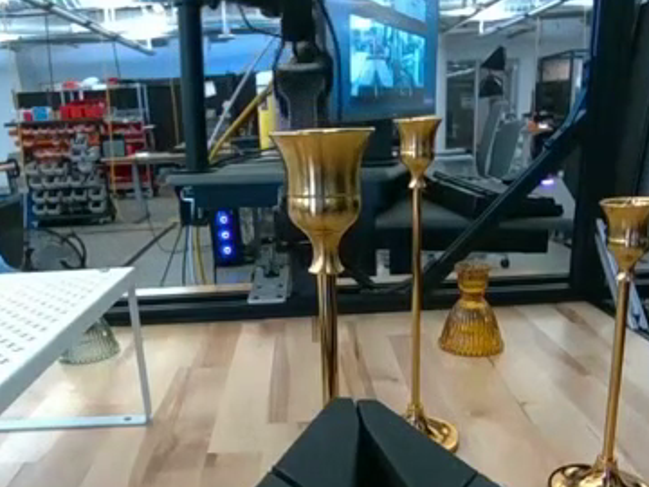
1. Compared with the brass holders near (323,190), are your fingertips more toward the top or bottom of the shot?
bottom
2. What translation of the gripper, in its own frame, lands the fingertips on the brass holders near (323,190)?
left by 0.2 inches, then up by 1.2 inches, then forward by 3.6 inches
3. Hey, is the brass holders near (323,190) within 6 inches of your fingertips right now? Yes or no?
yes
